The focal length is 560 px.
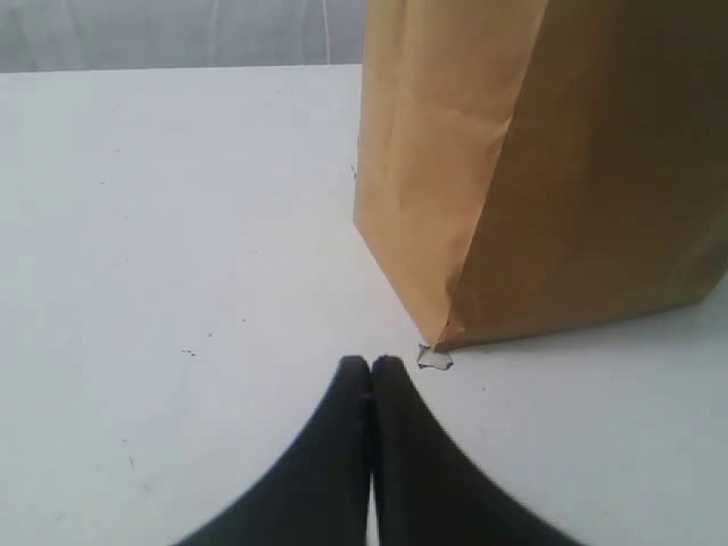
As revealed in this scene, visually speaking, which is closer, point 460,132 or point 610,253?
point 460,132

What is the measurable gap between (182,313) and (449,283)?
0.160 metres

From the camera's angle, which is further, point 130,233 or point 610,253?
point 130,233

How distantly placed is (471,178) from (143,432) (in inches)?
7.72

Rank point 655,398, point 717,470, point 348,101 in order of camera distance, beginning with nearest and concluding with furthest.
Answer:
point 717,470, point 655,398, point 348,101

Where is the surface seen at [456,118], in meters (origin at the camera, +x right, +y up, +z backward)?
(0.044, 0.059, -0.258)

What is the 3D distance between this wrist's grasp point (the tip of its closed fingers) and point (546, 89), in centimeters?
16.2

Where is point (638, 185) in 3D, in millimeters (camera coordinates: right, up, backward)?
(132, 29, -269)

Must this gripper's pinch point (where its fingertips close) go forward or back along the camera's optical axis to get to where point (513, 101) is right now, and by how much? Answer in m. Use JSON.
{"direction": "forward", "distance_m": 0.113}

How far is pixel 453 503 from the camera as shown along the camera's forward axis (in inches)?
2.64

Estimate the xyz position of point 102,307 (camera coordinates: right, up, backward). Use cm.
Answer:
(-15.4, -3.6, -33.6)

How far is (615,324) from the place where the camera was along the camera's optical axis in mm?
342

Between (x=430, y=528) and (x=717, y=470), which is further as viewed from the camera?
(x=717, y=470)

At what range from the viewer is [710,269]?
333 millimetres

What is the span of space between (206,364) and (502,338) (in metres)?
0.166

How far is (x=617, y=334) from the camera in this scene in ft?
1.096

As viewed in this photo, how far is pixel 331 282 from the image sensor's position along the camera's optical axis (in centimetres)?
36.3

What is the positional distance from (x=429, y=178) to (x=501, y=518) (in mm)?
234

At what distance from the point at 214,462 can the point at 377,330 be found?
116 millimetres

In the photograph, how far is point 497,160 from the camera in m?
0.247

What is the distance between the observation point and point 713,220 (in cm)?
30.2

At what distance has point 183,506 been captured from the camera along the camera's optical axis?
0.239 m

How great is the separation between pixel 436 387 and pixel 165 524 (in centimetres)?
14.2

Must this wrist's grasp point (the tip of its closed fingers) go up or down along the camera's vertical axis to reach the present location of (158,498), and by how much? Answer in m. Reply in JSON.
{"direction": "down", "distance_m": 0.075}

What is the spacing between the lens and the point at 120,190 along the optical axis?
0.447 metres

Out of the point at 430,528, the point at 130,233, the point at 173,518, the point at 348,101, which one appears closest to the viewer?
the point at 430,528

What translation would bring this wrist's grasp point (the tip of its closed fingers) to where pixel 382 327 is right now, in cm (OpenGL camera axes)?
(1.1, -1.5, -21.2)
